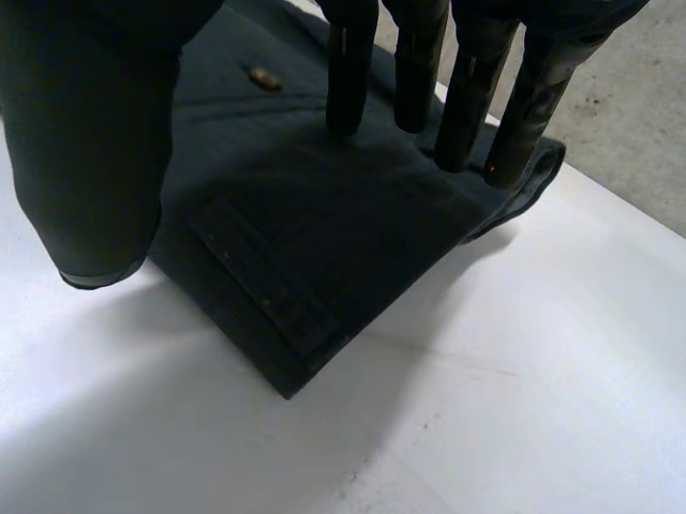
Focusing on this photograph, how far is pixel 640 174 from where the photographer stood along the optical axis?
20.37 inches

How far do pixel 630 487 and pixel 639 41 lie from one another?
0.519m

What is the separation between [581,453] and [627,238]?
316 mm

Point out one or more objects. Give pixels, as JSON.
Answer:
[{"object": "small metal button", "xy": [262, 78]}, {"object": "sewn pocket", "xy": [291, 268]}]

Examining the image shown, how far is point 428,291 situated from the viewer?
19.3cm

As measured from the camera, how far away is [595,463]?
6.25 inches

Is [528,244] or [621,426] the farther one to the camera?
[528,244]

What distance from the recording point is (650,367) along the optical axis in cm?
22.7

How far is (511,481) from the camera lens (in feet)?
0.457

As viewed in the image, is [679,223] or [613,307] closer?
[613,307]

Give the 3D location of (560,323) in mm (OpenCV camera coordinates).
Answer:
(115, 37, 220)

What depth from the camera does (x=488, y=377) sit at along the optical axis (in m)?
0.170

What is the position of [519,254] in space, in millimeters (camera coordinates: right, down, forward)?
(112, 1, 263)

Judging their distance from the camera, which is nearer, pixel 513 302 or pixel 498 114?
pixel 513 302

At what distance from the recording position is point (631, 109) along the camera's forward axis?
50.3cm

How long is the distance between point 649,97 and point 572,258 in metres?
0.335

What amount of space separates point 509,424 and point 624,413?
73 mm

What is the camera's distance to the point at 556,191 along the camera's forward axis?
42.5cm
